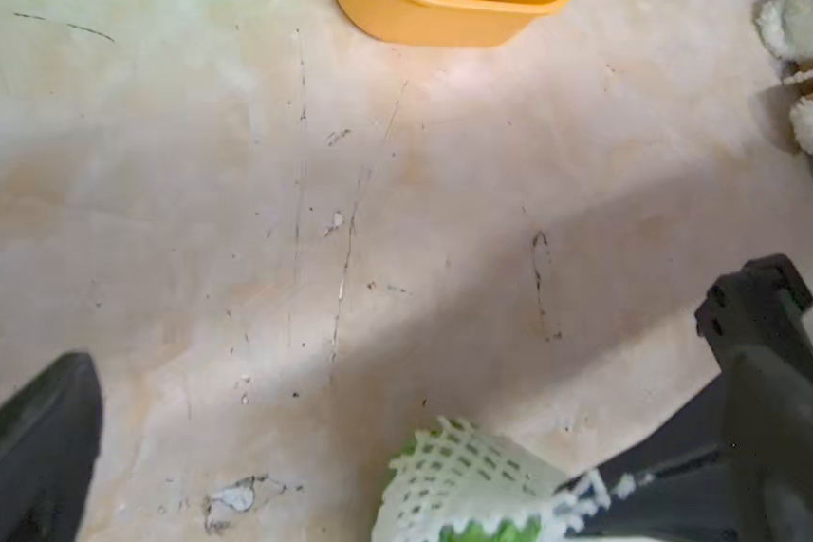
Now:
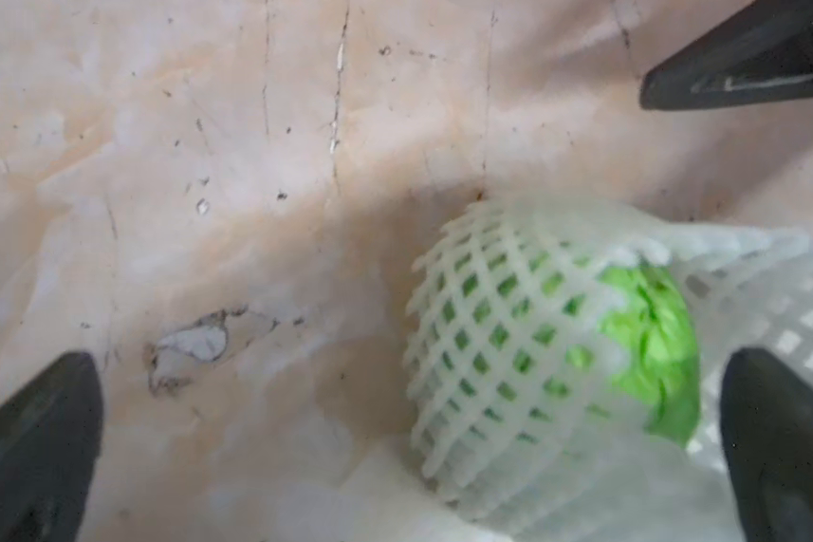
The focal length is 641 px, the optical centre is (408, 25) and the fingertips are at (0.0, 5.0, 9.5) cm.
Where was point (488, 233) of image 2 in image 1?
[435, 468]
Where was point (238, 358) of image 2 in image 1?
[260, 511]
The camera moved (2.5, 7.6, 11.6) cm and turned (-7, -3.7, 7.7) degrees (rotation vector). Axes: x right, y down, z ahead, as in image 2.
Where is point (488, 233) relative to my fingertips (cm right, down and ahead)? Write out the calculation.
Same point in image 1: (435, 468)
Lens distortion: small, but non-square pixels can throw off triangulation
Estimated depth ≈ 14.7 cm
Right of the camera ≈ 1.8 cm
Down from the camera ≈ 4.5 cm
From the fingertips = (right, down, depth) − fingertips = (1.8, 4.5, 14.7) − (0.0, 5.0, 9.5) = (1.8, -0.5, 5.2) cm
Between the fingers? no
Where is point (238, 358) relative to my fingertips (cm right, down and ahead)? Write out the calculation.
Same point in image 1: (260, 511)
Lens distortion: small
With the camera's turn undone = (260, 511) rotated by (7, 3.7, -7.7) degrees = (368, 405)
Disparity in x = 368 − 238 = 130 px
Pixels from centre = 368 − 408 = -40 px
Depth = (focal length × move right − pixels from centre × move ahead) / disparity = (641 × 2.5 − (-40) × 11.6) / 130 = (1602.5 − (-464)) / 130 = 2066.5 / 130 = 15.9 cm
Right of the camera ≈ -4.2 cm
Down from the camera ≈ 7.7 cm
From the fingertips = (right, down, depth) − fingertips = (-4.2, 7.7, 15.9) − (0.0, 5.0, 9.5) = (-4.2, 2.7, 6.4) cm
Between the fingers? no
